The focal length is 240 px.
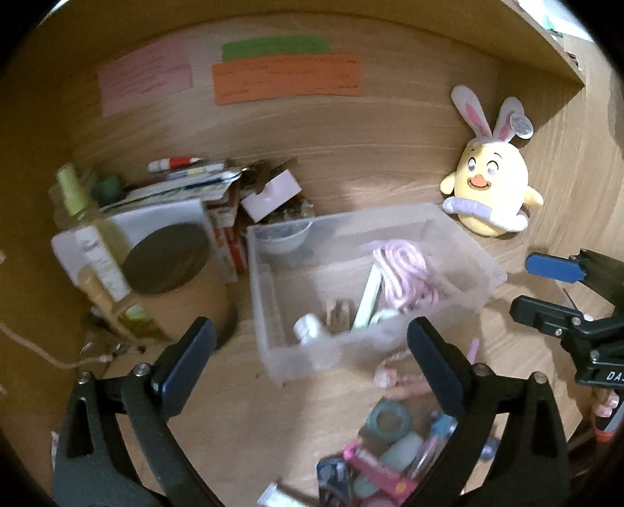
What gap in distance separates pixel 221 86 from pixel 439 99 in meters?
0.36

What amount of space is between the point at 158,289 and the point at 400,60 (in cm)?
43.0

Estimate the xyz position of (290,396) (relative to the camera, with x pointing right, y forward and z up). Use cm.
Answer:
(-2.0, 19.6, -13.5)

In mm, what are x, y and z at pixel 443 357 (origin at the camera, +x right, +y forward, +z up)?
(50, 75, -40)

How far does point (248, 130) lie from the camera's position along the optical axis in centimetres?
29.7

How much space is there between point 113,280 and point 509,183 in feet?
1.82

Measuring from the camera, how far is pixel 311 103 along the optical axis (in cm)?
29.3

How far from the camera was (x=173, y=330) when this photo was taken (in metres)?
0.19

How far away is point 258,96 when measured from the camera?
0.27m

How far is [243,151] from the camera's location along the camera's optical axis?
0.31 m

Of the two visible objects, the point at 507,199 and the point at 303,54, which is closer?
the point at 303,54

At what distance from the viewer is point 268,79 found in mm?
258

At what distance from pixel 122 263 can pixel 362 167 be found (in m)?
0.37

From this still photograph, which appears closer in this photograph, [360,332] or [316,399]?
[360,332]

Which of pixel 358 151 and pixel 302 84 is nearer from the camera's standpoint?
pixel 302 84

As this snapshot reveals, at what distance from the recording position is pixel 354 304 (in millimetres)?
275

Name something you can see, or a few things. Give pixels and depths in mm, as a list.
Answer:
- orange note (287,80): 264 mm
- small white bottle (310,330): 216 mm
- bin (261,296): 200 mm

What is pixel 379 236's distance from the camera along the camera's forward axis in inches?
12.73
